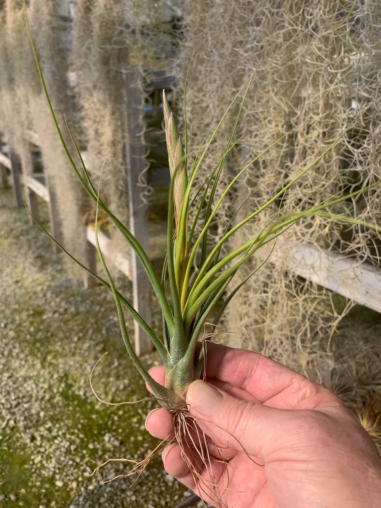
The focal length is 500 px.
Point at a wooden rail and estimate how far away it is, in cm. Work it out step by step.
Pixel: (110, 251)
Edge pixels: (87, 226), (132, 278)
Span in the image = √((132 − 87)² + (278 − 226)²) = 69 px
Actual span ≈ 25.4 cm
Depth = focal length × actual span ÷ span in the image = 500 × 25.4 ÷ 69 = 184.1 cm
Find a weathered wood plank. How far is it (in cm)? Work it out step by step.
Pixel: (137, 205)
Edge pixels: (131, 71), (144, 354)
Span in the image = √((144 − 131)² + (354 − 71)²) = 283 px
Actual span ≈ 89.7 cm
Depth = focal length × actual span ÷ span in the image = 500 × 89.7 ÷ 283 = 158.5 cm
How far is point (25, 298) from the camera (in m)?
2.11
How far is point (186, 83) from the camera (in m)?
1.30
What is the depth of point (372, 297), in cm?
102.4
